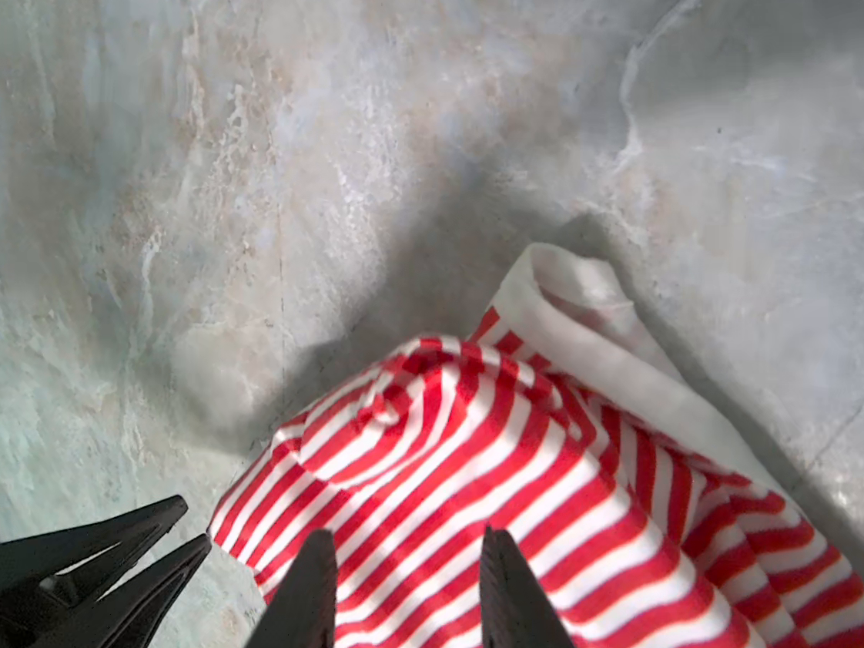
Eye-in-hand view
[request] Which way is the striped cloth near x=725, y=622, left or right of the gripper jaws?
[reply] right
[request] I want to know how far the striped cloth is from the camera. (Unit: mm)
[reply] 110
